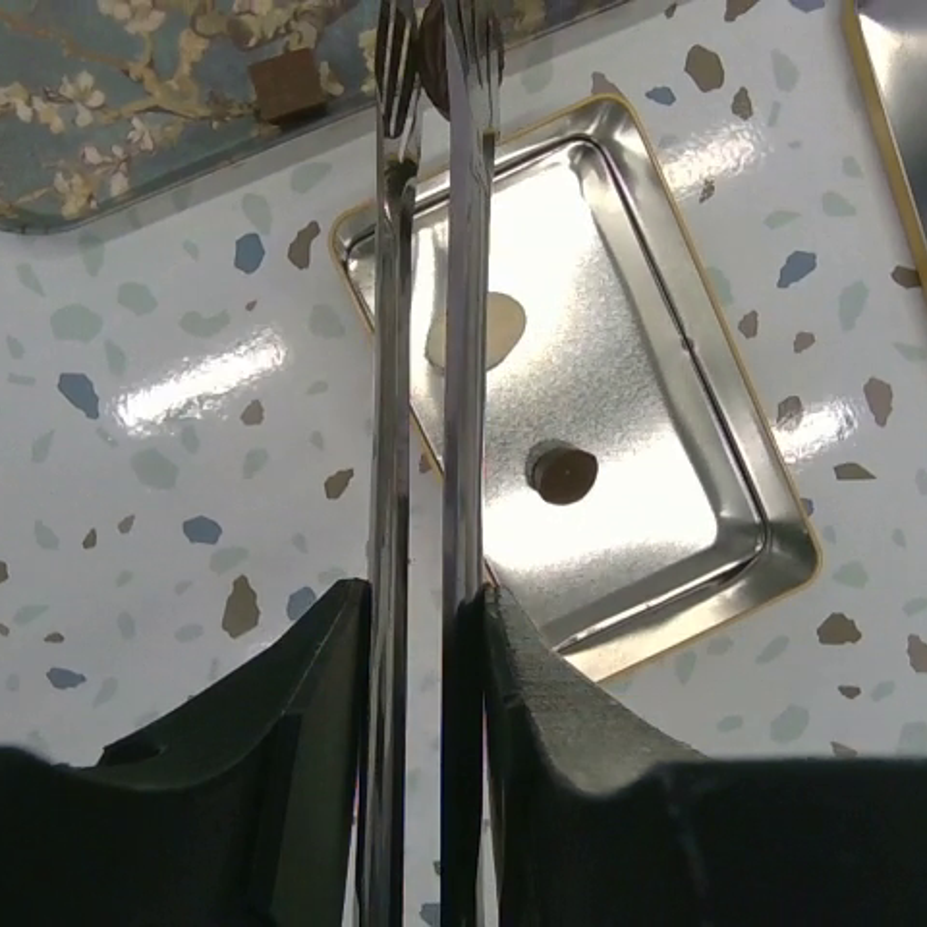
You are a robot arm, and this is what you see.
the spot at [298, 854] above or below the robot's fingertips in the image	below
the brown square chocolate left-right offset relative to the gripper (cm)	left 5.5
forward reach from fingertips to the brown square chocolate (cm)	20.7
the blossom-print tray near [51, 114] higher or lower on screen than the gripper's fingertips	higher
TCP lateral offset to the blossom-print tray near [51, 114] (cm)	left 15.0
